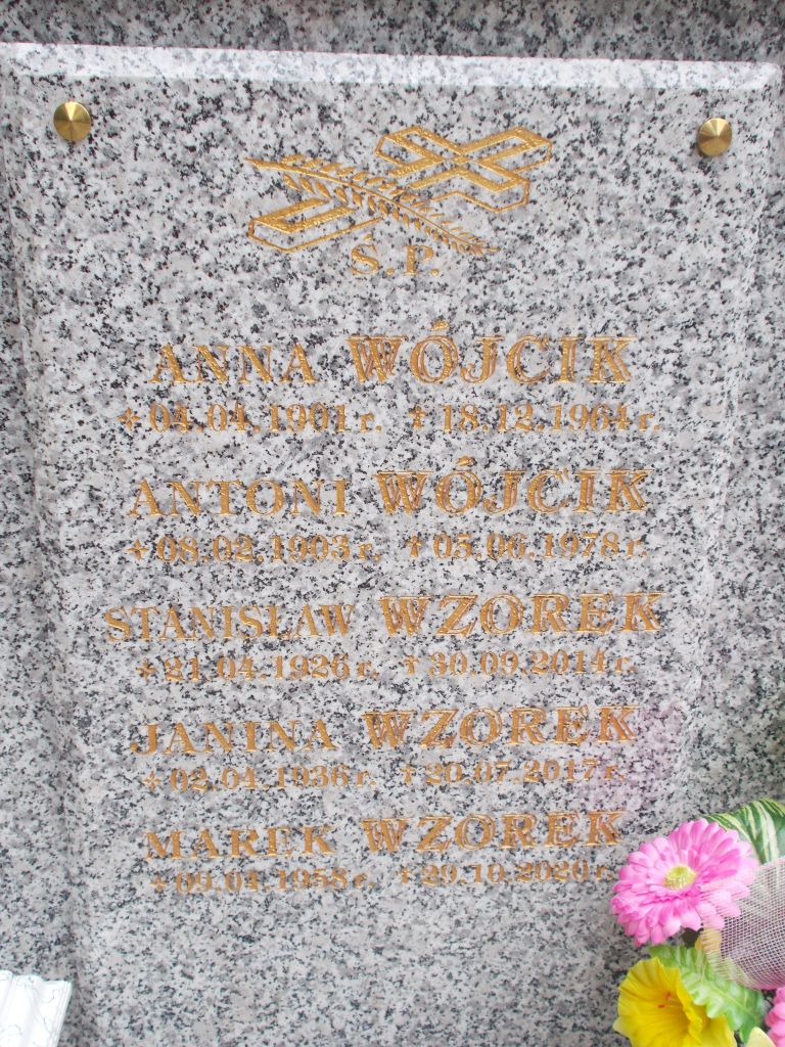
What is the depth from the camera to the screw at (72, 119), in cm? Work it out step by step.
Opposite edges: (72, 100), (72, 143)
Real size across the view ~ 2.4 cm
Size in pixels = 143 - 100 = 43 px
Focal length ~ 1180 px
Distance = focal length * real size / size in pixels = 1180 * 2.4 / 43 = 65.9 cm
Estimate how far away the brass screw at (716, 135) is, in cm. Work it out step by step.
Opposite edges: (714, 117), (714, 157)
Real size across the view ~ 2.4 cm
Size in pixels = 157 - 117 = 40 px
Distance = focal length * real size / size in pixels = 1180 * 2.4 / 40 = 70.8 cm
